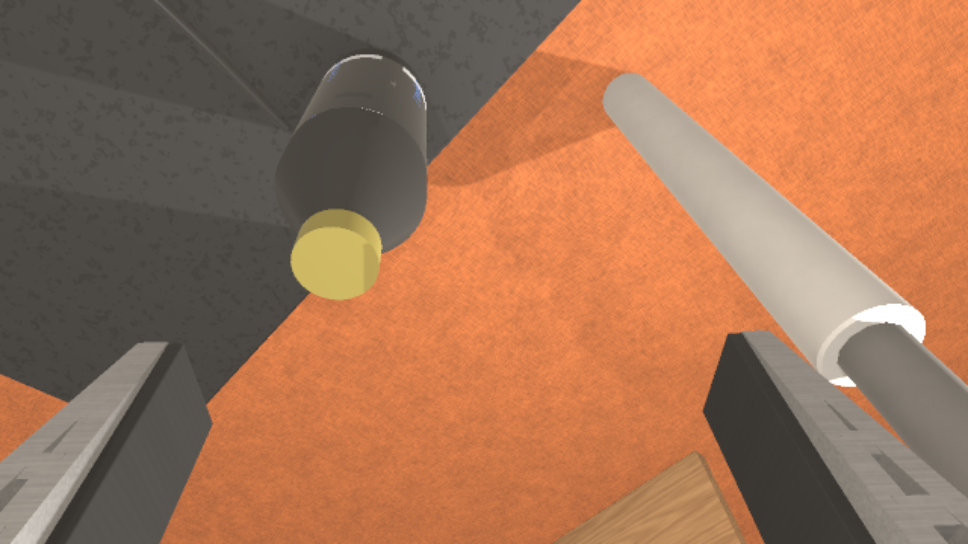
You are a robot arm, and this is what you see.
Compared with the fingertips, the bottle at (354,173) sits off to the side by 0.039 m to the left.
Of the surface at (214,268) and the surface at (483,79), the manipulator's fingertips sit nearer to the surface at (483,79).
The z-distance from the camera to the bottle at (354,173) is 0.216 m.
